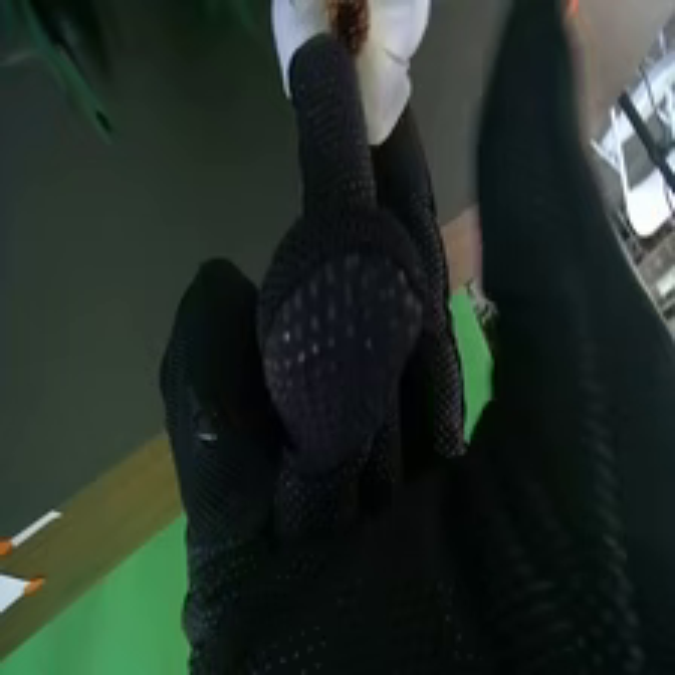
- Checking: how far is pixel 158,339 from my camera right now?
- 21.5 cm
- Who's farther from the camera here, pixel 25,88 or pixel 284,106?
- pixel 284,106
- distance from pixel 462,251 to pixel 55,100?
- 36.8 cm
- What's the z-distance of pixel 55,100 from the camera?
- 11.9 cm
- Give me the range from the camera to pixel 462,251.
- 39.6 cm
